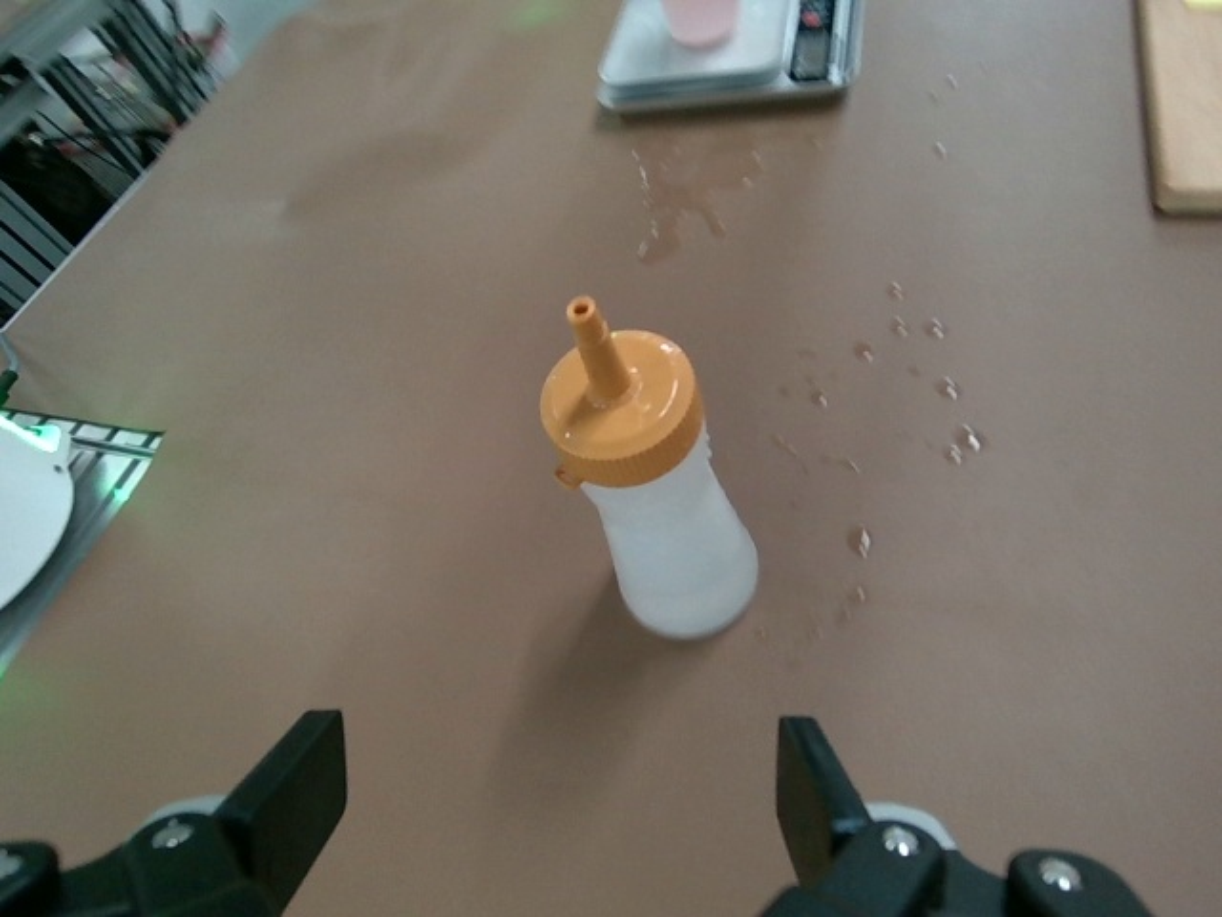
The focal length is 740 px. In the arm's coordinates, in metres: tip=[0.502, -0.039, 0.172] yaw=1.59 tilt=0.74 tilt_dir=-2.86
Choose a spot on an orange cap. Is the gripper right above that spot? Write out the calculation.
Orange cap: pixel (621, 409)
Where the gripper would land: (691, 836)
Gap right in the image: about 0.007 m (measured in the arm's xy plane; from this camera angle, the point appears left of the landing spot)
Gap up in the image: about 0.112 m
Image right, in the arm's axes = (cos(yaw), sin(yaw)) = (cos(1.59), sin(1.59)) = (-0.019, 1.000)
Image up, in the arm's axes = (-sin(yaw), cos(yaw)) = (-1.000, -0.019)
Move = gap right * image right + gap up * image up = 0.007 * (-0.019, 1.000) + 0.112 * (-1.000, -0.019) = (-0.112, 0.005) m
Target = tip + move = (0.502, -0.039) + (-0.112, 0.005) = (0.390, -0.034) m
Distance to move = sqrt((-0.112)^2 + 0.005^2) = 0.112 m
Lined up (within 0.02 m)? 0.112 >= 0.02, so no
